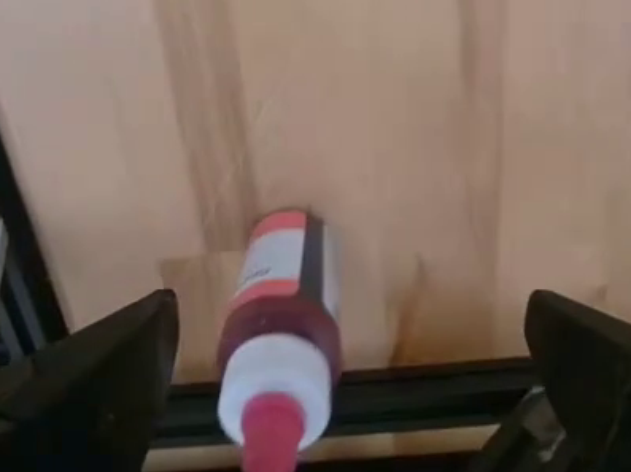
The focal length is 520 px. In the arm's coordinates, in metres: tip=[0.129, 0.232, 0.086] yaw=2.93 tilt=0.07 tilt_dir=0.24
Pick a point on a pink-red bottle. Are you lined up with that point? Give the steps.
Pink-red bottle: at (278, 350)
Where the gripper would land: (359, 186)
Gap right in the picture ≈ -0.020 m
Gap up in the picture ≈ -0.016 m
Picture right, in the arm's axes = (cos(yaw), sin(yaw)) = (cos(2.93), sin(2.93)) = (-0.978, 0.210)
Picture up, in the arm's axes = (-sin(yaw), cos(yaw)) = (-0.210, -0.978)
Move = gap right × picture right + gap up × picture up = -0.020 × (-0.978, 0.210) + (-0.016) × (-0.210, -0.978) = (0.023, 0.011) m
Goal = tip + move = (0.129, 0.232) + (0.023, 0.011) = (0.152, 0.243) m
Distance to move = √(0.023² + 0.011²) = 0.025 m
Lined up (within 0.02 m)? 0.025 ≥ 0.02, so no
